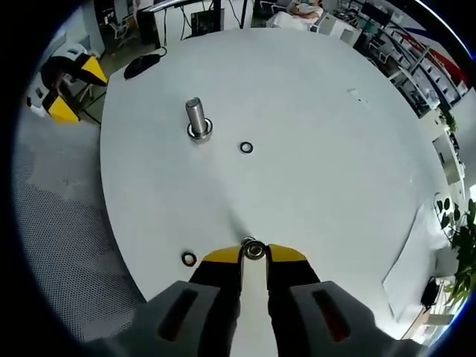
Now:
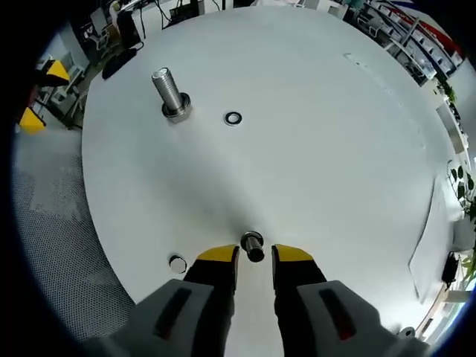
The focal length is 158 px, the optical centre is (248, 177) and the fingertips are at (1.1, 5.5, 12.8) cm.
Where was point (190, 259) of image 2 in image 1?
[199, 257]
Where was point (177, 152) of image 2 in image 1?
[197, 169]
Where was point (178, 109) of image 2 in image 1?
[201, 133]
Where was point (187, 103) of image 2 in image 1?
[209, 128]
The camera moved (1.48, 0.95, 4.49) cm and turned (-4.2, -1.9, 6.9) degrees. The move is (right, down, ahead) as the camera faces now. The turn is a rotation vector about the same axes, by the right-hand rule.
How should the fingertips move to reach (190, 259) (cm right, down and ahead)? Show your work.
Same point in image 1: (199, 257)
Lens distortion: too large to triangulate
Estimated depth ≈ 12.8 cm
Right of the camera ≈ -5.6 cm
Down from the camera ≈ 7.9 cm
Offset = (right, down, depth) - fingertips = (-5.6, 7.9, 12.8) - (1.1, 5.5, 12.8) = (-6.7, 2.4, 0.0) cm
Between the fingers? no
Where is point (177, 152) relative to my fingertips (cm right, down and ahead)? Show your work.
Same point in image 1: (197, 169)
Lens distortion: too large to triangulate
Estimated depth ≈ 15.5 cm
Right of the camera ≈ -7.7 cm
Down from the camera ≈ -2.6 cm
Offset = (right, down, depth) - fingertips = (-7.7, -2.6, 15.5) - (1.1, 5.5, 12.8) = (-8.8, -8.1, 2.7) cm
Between the fingers? no
